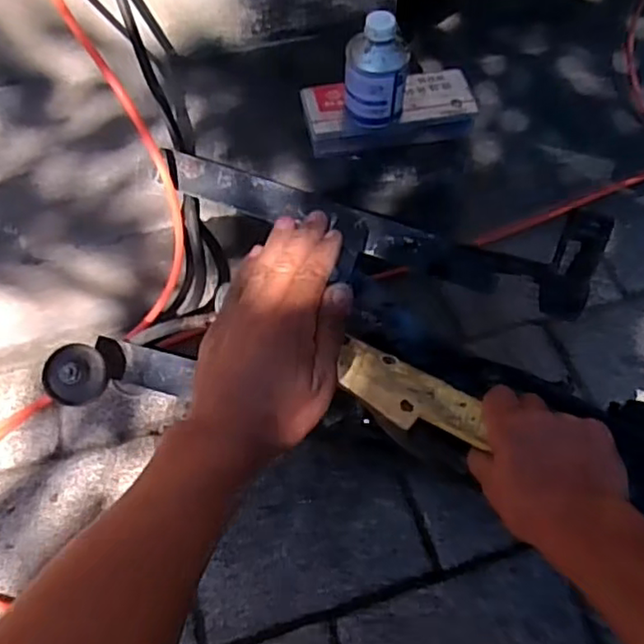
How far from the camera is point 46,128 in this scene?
726mm

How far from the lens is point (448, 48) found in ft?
3.527

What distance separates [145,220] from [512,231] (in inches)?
19.80

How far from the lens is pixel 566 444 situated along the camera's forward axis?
44.9 cm

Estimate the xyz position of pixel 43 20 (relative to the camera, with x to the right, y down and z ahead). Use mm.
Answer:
(-307, -333, 716)

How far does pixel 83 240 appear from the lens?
658 mm

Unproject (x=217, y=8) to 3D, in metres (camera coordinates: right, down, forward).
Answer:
(-0.124, -0.370, 0.761)

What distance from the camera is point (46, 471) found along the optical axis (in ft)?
2.341

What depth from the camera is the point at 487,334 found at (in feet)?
2.659

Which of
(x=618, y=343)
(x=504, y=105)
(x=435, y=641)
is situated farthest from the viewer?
(x=504, y=105)

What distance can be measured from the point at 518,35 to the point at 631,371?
2.109 feet

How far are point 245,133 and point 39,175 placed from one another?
0.228 metres

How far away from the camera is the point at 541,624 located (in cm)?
66.4

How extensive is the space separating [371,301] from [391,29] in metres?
0.263

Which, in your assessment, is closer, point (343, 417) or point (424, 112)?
point (343, 417)

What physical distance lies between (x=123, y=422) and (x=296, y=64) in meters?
0.498

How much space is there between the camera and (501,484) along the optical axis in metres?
0.473

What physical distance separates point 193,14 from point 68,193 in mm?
265

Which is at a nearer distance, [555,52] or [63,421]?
[63,421]

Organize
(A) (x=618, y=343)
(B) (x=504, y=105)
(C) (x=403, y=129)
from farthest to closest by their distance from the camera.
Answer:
(B) (x=504, y=105) > (A) (x=618, y=343) > (C) (x=403, y=129)

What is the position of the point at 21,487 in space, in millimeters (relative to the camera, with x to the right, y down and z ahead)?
(-325, 179, 703)

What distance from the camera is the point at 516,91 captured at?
1.037m

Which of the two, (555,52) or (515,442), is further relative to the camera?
(555,52)
